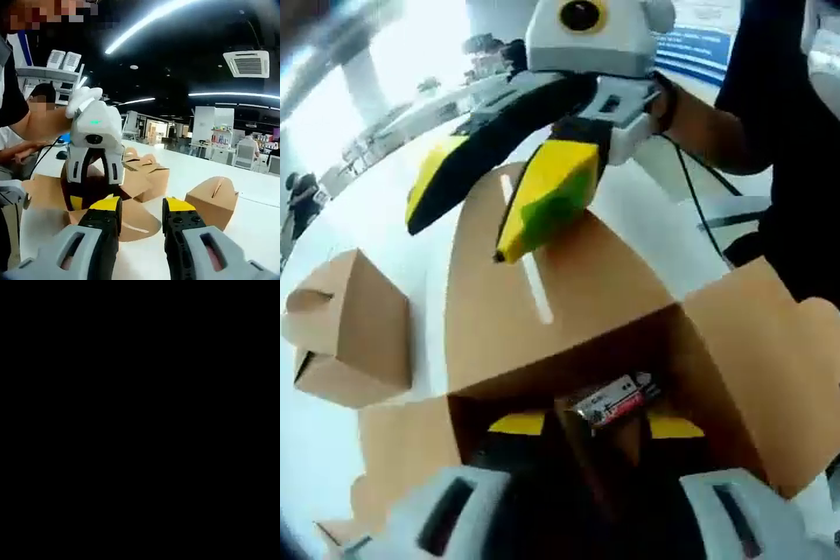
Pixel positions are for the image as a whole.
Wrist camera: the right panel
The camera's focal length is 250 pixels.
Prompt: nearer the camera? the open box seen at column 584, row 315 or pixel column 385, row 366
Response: the open box seen at column 584, row 315

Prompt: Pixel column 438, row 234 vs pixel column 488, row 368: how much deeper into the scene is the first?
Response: 18.0 centimetres

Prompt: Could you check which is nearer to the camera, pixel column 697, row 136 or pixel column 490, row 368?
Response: pixel column 490, row 368

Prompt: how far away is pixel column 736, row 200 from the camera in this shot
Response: 33.4 centimetres

